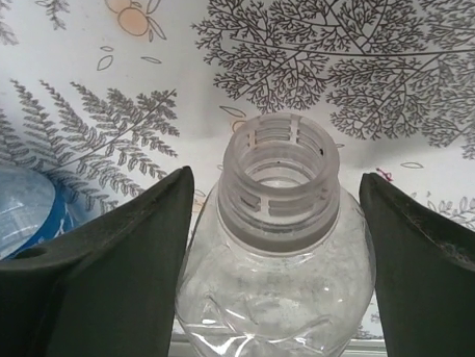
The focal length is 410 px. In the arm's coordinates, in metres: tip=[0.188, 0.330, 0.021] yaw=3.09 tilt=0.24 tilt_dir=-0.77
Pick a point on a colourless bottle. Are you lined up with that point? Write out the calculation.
Colourless bottle: pixel (278, 295)
Spot straight below the gripper: (276, 179)
Offset right in the picture ≈ 0.009 m
Offset up in the picture ≈ 0.000 m
Picture right, in the arm's axes = (cos(yaw), sin(yaw)) = (cos(3.09), sin(3.09)) = (-0.999, 0.052)
Picture up, in the arm's axes = (-sin(yaw), cos(yaw)) = (-0.052, -0.999)
Move = offset right × picture right + offset up × picture up = 0.009 × (-0.999, 0.052) + 0.000 × (-0.052, -0.999) = (-0.009, 0.000) m
Target = tip + move = (0.188, 0.330) + (-0.009, 0.000) = (0.179, 0.330) m
Distance to move = √((-0.009)² + 0.000²) = 0.009 m
Lined up (within 0.02 m)? 0.009 < 0.02, so yes
